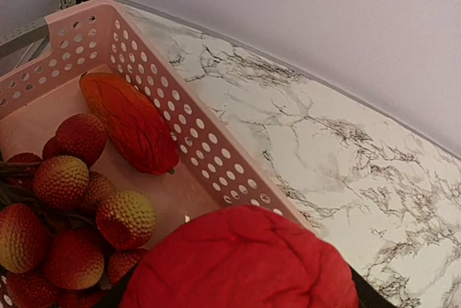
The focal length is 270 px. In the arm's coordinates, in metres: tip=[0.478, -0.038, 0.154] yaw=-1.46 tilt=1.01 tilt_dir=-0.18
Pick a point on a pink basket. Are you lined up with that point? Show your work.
Pink basket: pixel (25, 104)
Spot straight below the gripper: (240, 267)
Gap right in the picture ≈ -0.165 m
Gap up in the picture ≈ 0.125 m
Picture right, in the arm's axes = (cos(yaw), sin(yaw)) = (cos(-1.46), sin(-1.46)) = (0.111, -0.994)
Picture up, in the arm's axes = (-sin(yaw), cos(yaw)) = (0.994, 0.111)
Move = gap right · picture right + gap up · picture up = -0.165 · (0.111, -0.994) + 0.125 · (0.994, 0.111) = (0.106, 0.178) m
Goal = tip + move = (0.478, -0.038) + (0.106, 0.178) = (0.584, 0.140) m
Distance to move = √(0.106² + 0.178²) = 0.207 m
Lined up (within 0.02 m)? 0.207 ≥ 0.02, so no
